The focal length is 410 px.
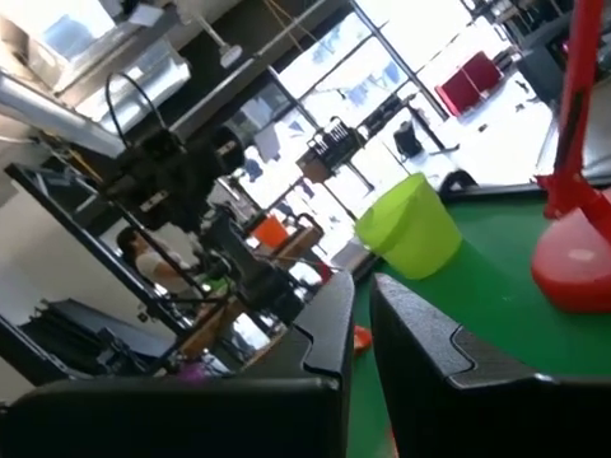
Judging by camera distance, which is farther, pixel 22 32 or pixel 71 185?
pixel 22 32

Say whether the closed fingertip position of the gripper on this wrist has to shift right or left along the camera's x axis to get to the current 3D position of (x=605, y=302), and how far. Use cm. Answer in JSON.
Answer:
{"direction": "right", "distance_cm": 21.8}

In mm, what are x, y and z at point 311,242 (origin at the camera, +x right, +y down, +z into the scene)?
(30, 61, 1908)

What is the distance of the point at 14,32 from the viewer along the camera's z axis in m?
3.046

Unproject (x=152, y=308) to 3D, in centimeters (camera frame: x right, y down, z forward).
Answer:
(-79.8, 41.6, 221.8)

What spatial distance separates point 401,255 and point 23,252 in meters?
4.753

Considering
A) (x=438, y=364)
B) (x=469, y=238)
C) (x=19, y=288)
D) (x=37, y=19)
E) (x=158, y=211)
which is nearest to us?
(x=438, y=364)

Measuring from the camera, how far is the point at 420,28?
4666 mm

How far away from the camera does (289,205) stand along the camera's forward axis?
185.14 inches

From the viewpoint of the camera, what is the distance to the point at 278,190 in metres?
4.754

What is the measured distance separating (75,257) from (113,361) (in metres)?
2.981

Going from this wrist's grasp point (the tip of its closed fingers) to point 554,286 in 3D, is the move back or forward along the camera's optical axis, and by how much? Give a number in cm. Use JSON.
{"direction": "forward", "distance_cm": 23.6}

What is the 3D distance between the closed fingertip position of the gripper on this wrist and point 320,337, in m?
0.041

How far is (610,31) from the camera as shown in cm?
295.6

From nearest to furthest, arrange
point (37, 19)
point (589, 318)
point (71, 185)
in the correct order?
point (589, 318) → point (71, 185) → point (37, 19)

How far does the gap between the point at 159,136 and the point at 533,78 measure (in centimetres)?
372.4

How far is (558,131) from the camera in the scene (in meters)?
0.355

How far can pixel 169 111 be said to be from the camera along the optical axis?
472.5 cm

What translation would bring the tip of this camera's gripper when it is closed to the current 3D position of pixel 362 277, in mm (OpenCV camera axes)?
(91, 75, 675)

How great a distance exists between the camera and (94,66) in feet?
11.677

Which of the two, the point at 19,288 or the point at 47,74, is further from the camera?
the point at 19,288

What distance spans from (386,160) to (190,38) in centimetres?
259.3

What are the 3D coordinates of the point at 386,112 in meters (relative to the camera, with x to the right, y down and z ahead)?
(0.939, -1.346, 4.713)

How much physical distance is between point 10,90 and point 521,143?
3467mm

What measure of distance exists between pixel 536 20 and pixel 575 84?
3840 millimetres

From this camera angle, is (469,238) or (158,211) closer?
(158,211)

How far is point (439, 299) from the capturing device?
526 mm
